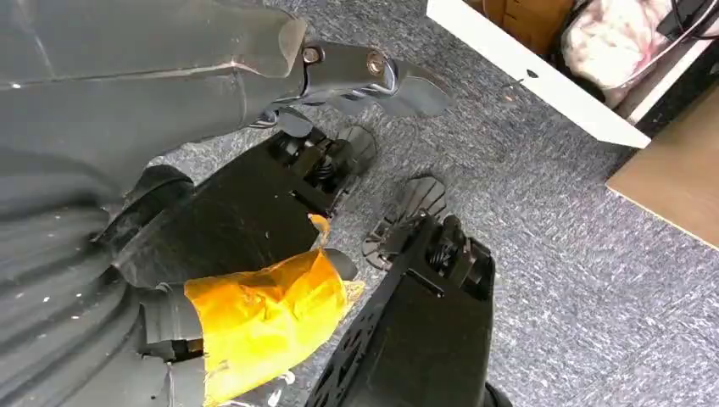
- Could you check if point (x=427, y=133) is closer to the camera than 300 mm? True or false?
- False.
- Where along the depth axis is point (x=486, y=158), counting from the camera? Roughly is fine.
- It's 662 mm away.
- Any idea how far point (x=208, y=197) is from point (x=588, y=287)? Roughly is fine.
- approx 707 mm
